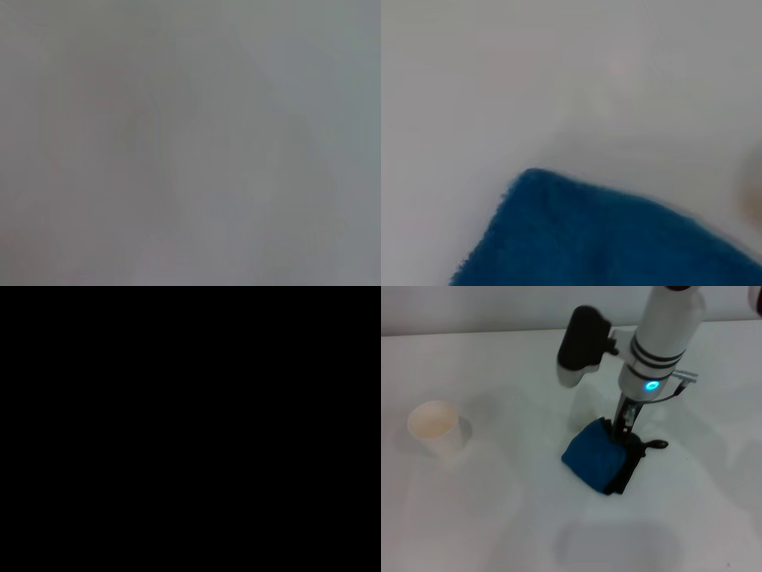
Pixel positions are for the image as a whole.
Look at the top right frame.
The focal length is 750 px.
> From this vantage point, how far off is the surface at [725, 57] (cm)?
About 22.2 cm.
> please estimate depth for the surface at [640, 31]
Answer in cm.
That's 22.2 cm.
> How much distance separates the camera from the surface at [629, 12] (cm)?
The camera is 22.2 cm from the surface at [629, 12].
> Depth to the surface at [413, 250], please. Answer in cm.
22.0 cm from the camera.
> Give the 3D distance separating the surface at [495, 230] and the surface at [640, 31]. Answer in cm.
Approximately 7.3 cm.
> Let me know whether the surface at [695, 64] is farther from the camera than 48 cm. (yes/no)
No.
